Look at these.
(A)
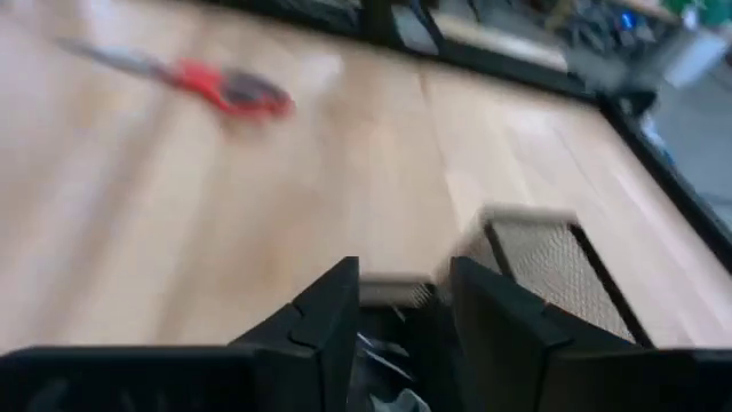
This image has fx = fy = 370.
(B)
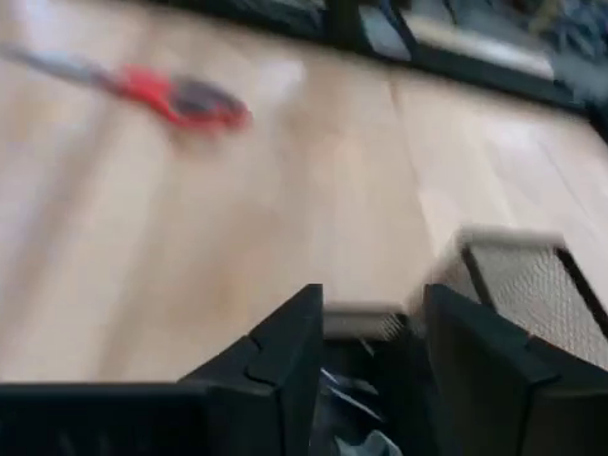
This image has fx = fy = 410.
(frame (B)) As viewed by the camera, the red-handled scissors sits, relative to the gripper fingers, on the left.
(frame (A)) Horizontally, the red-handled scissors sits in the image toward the left.
